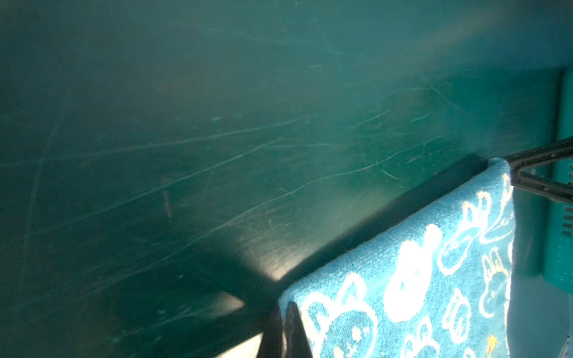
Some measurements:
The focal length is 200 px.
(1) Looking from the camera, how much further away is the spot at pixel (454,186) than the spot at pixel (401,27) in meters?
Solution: Roughly 0.045 meters.
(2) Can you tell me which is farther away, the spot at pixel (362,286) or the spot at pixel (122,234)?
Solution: The spot at pixel (362,286) is the more distant one.
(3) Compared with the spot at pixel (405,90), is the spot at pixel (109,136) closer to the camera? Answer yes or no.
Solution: yes
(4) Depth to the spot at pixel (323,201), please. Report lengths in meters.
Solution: 0.104 meters, roughly.
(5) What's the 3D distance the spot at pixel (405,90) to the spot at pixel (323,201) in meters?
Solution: I'd say 0.084 meters.
